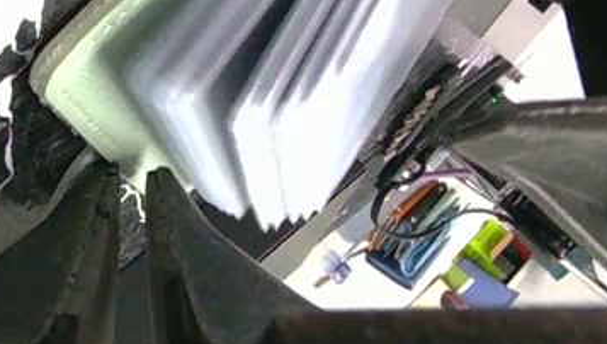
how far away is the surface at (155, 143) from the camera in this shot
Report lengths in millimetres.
Approximately 129 mm
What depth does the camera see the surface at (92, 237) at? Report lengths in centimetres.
Approximately 10.2 cm
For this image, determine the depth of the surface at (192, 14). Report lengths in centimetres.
Approximately 10.2 cm
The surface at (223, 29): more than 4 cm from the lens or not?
Yes
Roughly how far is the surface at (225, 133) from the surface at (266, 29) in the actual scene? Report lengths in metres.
Approximately 0.017 m
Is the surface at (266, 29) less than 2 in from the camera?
No
